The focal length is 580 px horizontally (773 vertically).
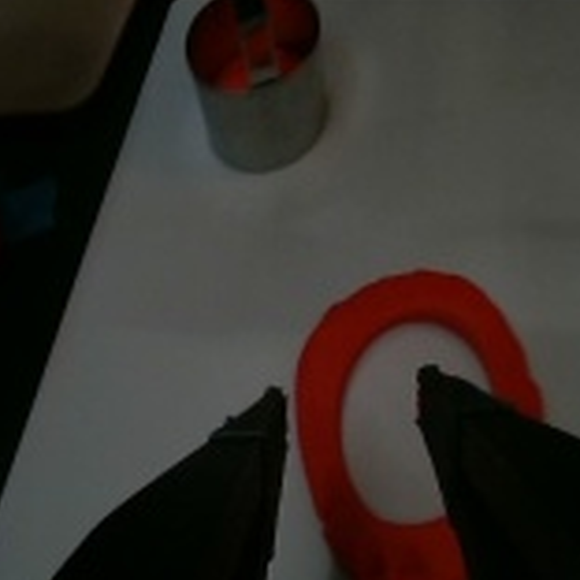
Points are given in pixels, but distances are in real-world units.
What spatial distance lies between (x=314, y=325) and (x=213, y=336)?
0.038 meters

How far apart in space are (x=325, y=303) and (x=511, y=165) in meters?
0.092

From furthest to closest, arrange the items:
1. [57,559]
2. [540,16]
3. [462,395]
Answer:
[540,16] → [57,559] → [462,395]

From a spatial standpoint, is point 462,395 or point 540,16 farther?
point 540,16

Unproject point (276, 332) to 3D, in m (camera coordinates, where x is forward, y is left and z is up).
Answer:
(0.221, 0.005, -0.012)

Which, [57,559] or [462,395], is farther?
[57,559]

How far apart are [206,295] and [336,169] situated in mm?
70

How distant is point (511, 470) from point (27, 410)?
0.191m

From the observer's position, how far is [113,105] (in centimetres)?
29.9

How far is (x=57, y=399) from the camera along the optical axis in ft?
0.737

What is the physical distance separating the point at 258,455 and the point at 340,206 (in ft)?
0.471

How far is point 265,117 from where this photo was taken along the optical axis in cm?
24.4

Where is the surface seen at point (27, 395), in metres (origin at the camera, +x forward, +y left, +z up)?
(0.229, 0.099, -0.030)

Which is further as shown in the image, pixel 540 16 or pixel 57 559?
pixel 540 16

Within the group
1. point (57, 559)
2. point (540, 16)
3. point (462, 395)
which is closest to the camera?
point (462, 395)

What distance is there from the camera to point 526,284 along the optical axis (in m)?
0.211

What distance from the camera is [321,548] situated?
183 mm

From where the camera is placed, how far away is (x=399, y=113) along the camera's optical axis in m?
0.262

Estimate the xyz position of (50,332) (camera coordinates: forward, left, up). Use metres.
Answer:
(0.241, 0.096, -0.013)

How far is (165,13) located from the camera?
329mm

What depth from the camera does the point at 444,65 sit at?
0.892 ft

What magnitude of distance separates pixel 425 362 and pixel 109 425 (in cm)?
11.5

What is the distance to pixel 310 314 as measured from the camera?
0.222 meters
